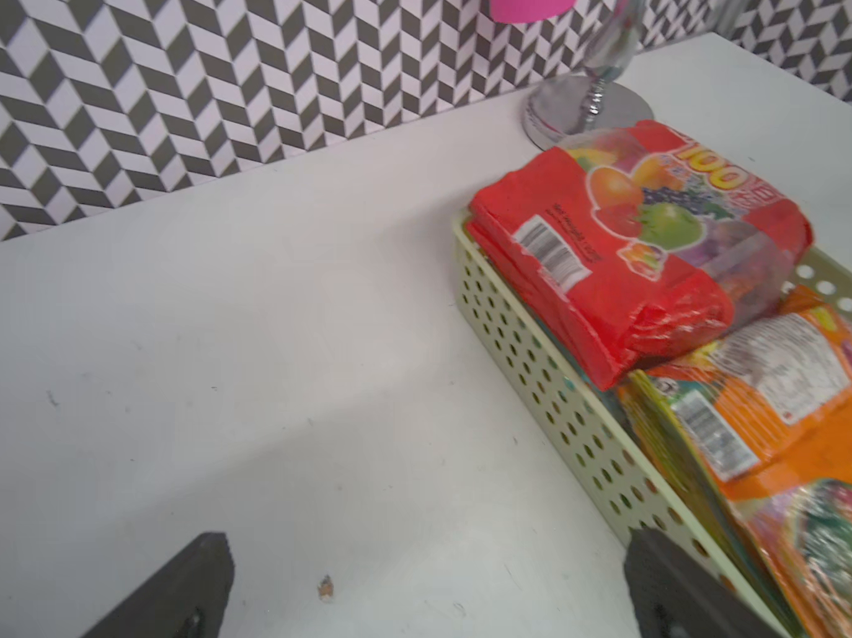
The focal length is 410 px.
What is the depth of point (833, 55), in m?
0.61
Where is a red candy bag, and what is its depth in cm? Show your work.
Location: (640, 240)
Endpoints: (530, 307), (750, 173)
Span in the image = √((750 - 530)² + (307 - 173)²) = 258 px
Real span ≈ 16.6 cm
Depth = focal length · real span / span in the image = 410 · 16.6 / 258 = 26.4 cm
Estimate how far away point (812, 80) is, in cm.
63.5
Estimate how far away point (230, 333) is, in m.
0.33
